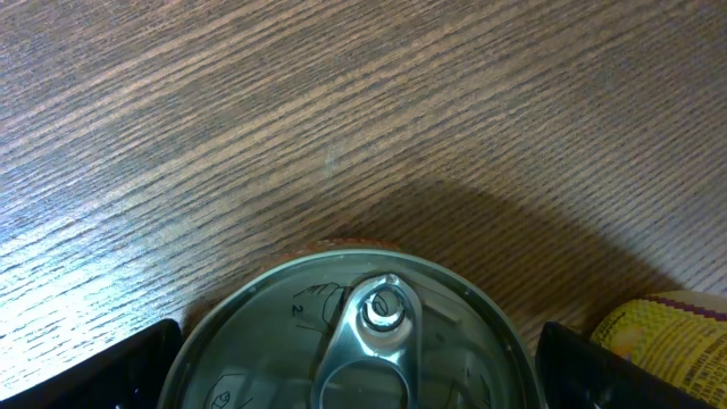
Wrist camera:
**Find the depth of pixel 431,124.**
About 10.7 cm

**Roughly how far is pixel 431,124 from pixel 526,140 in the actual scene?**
About 3.0 cm

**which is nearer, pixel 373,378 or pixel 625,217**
Pixel 373,378

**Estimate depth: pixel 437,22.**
About 10.8 cm

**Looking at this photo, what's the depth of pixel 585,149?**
About 11.2 cm

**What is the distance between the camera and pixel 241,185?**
About 10.2 cm

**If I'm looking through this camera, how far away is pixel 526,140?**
About 11.0 cm

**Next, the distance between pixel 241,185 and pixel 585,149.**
About 10.3 cm

